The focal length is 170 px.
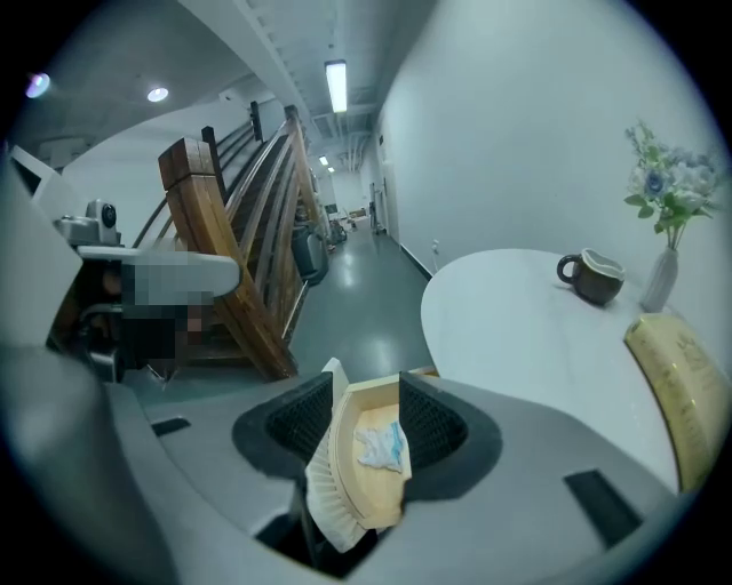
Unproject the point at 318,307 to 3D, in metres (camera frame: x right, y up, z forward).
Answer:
(-0.457, -0.168, 1.619)

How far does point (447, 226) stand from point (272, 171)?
1401 mm

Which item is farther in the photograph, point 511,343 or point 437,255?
point 437,255

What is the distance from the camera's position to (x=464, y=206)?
883 millimetres

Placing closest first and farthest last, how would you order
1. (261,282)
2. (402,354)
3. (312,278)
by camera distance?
(261,282) < (402,354) < (312,278)

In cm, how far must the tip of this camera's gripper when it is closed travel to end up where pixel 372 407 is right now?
29.5

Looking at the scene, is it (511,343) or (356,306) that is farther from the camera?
(356,306)

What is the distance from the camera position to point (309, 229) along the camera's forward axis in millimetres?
1832

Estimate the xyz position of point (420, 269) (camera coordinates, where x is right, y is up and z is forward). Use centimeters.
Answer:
(62.2, 24.6, 192.8)

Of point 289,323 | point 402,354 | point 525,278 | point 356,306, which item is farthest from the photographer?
point 356,306

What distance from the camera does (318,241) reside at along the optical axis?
6.716 ft

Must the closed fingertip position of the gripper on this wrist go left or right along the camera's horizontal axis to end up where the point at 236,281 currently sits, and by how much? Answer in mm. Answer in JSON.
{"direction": "left", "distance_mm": 87}

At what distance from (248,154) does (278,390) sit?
173.82 inches

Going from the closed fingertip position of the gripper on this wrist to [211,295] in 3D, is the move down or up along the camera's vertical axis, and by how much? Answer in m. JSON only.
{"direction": "up", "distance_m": 0.050}

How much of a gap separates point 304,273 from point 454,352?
1.928m

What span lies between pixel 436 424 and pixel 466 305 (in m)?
0.203

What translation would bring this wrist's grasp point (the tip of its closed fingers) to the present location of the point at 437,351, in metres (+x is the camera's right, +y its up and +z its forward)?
(0.085, -0.014, 0.070)

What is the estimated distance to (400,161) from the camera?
1730 millimetres

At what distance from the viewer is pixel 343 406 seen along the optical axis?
263mm

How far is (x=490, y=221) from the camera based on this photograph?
0.714m

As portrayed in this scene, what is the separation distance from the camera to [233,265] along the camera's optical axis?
102mm

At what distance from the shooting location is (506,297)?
0.225 metres

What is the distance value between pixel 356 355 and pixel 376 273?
1177 millimetres

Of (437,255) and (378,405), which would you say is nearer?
(378,405)

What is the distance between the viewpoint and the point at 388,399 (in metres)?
0.314

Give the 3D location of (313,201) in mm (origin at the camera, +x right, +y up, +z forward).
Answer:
(-731, 1245, 2212)

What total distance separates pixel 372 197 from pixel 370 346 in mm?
3208
